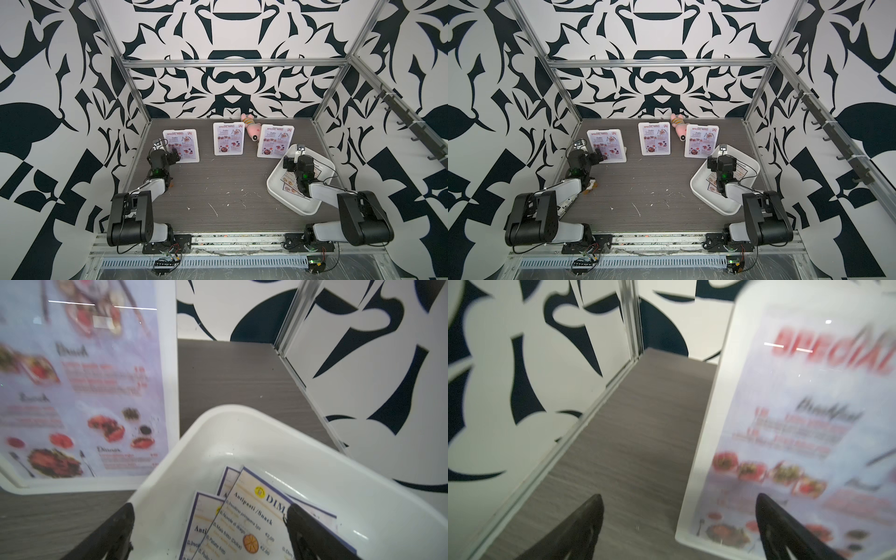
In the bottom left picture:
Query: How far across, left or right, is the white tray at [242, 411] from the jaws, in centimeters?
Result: right: 2.7
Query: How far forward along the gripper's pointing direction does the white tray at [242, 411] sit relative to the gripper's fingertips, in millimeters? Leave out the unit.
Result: 88
